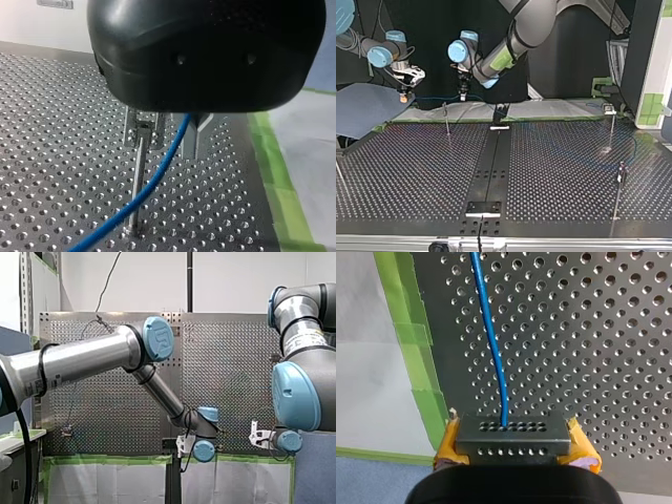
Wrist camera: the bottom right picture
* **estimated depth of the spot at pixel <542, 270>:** 0.286m
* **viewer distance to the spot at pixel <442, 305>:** 0.331m
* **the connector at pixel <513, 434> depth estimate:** 0.115m
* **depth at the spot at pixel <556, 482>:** 0.077m
